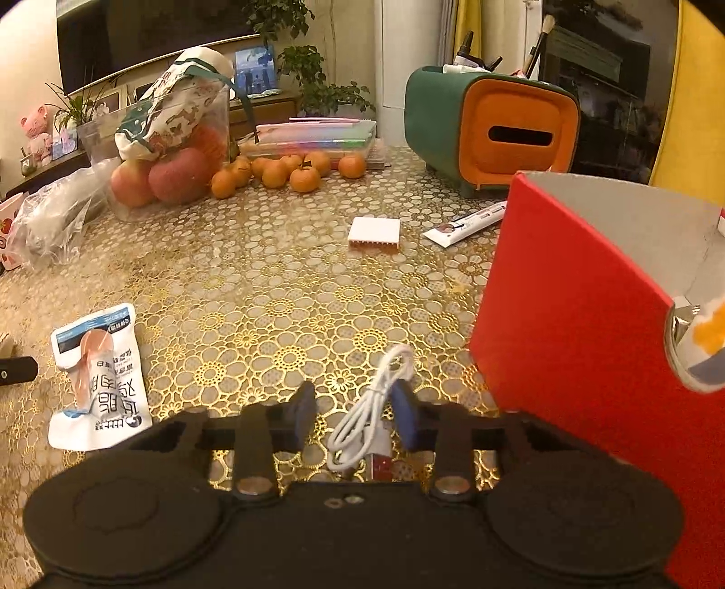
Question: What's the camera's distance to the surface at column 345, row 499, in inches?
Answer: roughly 2.1 in

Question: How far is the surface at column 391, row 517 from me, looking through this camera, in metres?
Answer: roughly 0.049 m

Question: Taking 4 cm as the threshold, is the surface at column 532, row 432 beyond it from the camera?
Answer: yep

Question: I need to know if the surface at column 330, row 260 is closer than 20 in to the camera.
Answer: yep

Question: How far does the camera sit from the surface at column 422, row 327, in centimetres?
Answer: roughly 20.8 cm

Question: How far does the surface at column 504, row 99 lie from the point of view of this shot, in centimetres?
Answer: roughly 27.4 cm

